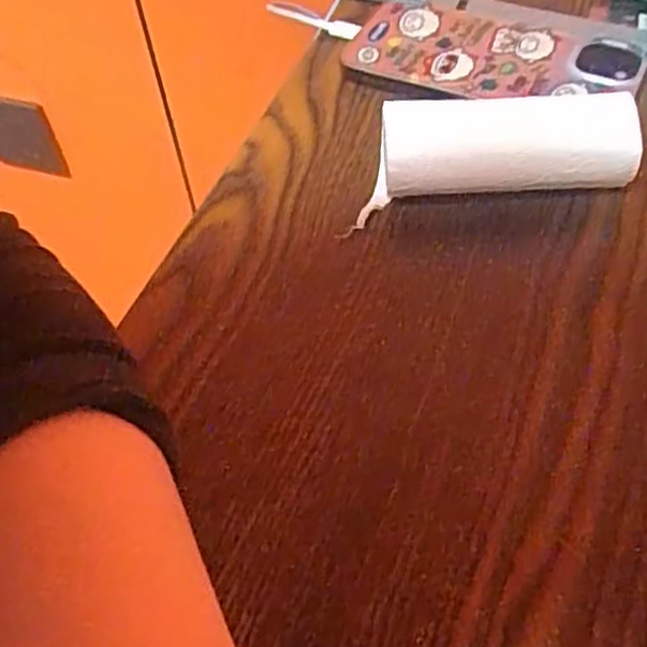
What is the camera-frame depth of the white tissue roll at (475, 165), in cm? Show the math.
Edge pixels: (378, 167), (640, 120)
Real size across the view ≈ 11.0 cm
Size in pixels = √((640 - 378)² + (167 - 120)²) = 266 px
Focal length ≈ 770 px
Distance from the camera = focal length · real size / size in pixels = 770 · 11.0 / 266 = 31.8 cm
